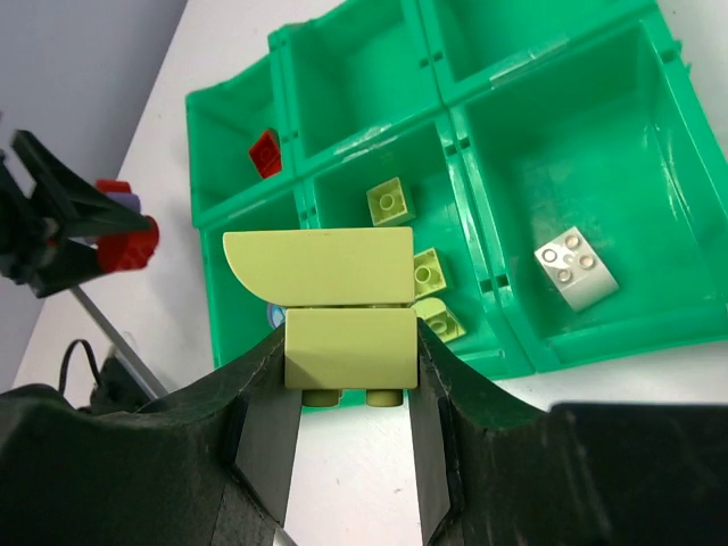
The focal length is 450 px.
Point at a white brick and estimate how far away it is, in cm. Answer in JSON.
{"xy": [577, 267], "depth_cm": 28.8}
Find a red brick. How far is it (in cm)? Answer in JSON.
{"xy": [265, 151], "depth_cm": 43.9}
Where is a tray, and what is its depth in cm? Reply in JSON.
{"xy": [535, 341], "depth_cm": 26.4}
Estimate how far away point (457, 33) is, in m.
0.330
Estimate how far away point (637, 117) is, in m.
0.298
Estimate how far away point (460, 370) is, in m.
0.098
